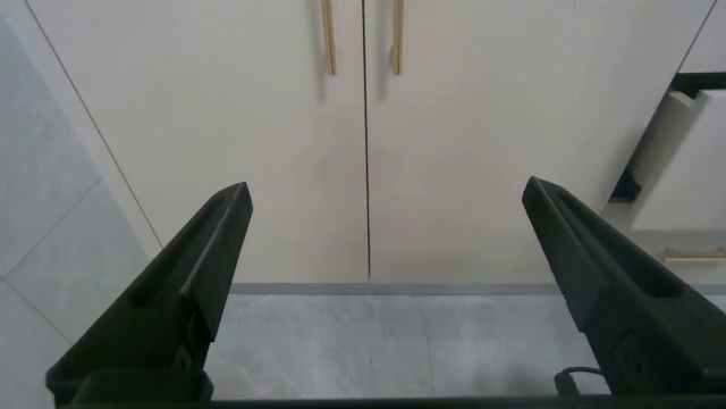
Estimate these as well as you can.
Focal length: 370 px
Depth to the surface at <397, 303>, please.
Answer: 81.3 cm
Give me the range from the camera to the surface at <141, 84>.
Answer: 47.3 cm
Find the depth of the surface at <141, 60>.
Answer: 45.3 cm
What distance is the surface at <513, 182> from the camera at?
Answer: 58.1 cm
Distance of the surface at <391, 258> from the lens?
Answer: 69.5 cm
Range to the surface at <602, 30>?
Answer: 43.1 cm
I'd like the distance from the camera to the surface at <553, 90>.
Answer: 48.2 cm
Please give distance of the surface at <141, 84> from the surface at <397, 303>.
Answer: 61.7 cm
